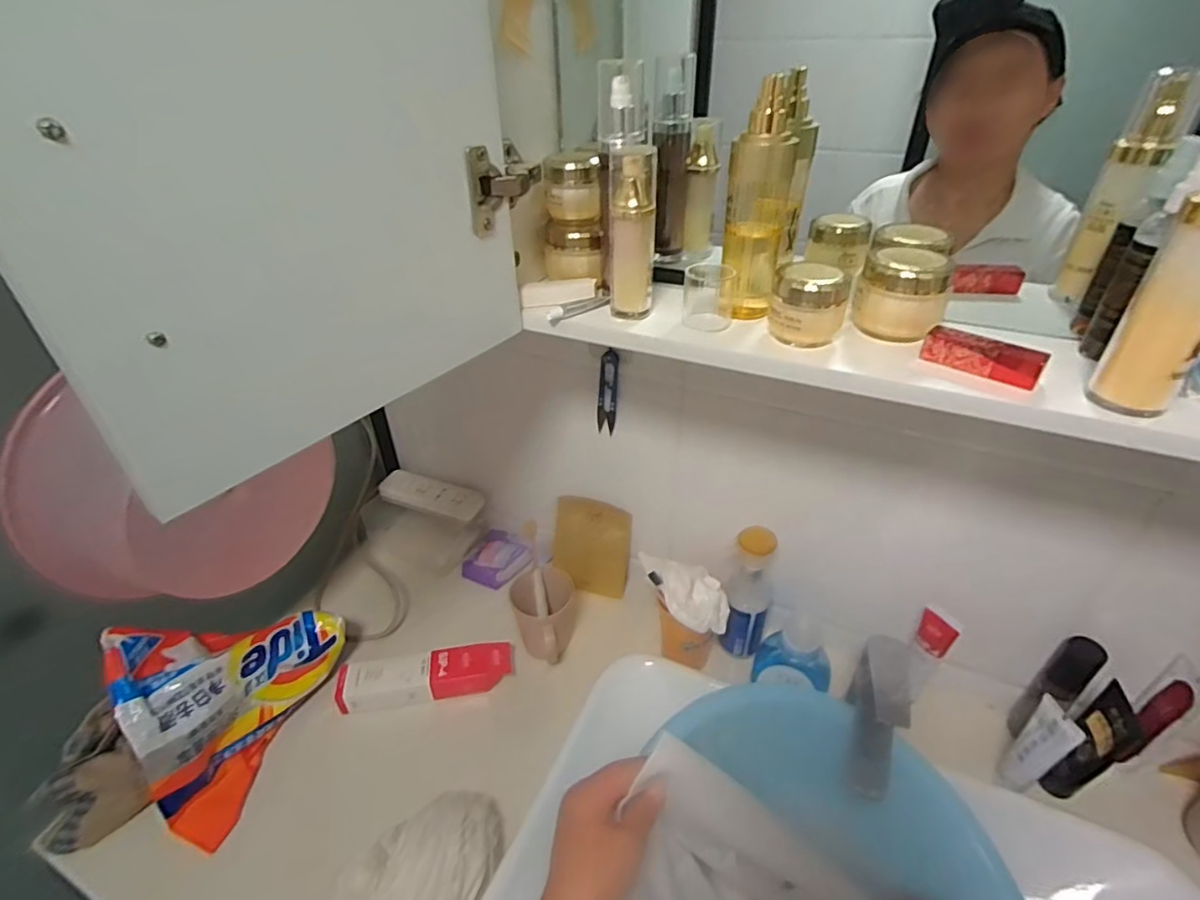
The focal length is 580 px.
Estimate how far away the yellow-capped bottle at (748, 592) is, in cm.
74.4
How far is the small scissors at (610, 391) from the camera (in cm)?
73.0
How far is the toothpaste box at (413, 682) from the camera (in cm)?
75.7
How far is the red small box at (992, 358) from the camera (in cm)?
42.3
